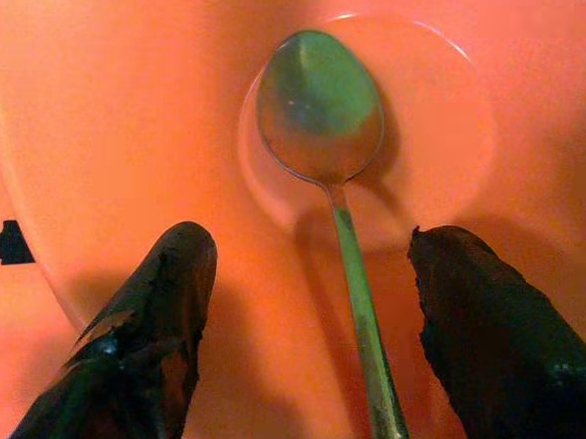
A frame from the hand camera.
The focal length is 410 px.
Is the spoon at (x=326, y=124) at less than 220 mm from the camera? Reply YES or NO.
YES
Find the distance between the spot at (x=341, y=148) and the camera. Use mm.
134 mm
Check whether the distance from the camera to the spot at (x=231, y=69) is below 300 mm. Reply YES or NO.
YES
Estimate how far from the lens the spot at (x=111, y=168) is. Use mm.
112 mm
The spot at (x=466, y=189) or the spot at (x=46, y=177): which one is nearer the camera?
the spot at (x=46, y=177)
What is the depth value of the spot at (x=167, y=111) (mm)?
126 mm
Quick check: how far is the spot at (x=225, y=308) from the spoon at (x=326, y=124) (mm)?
66 mm
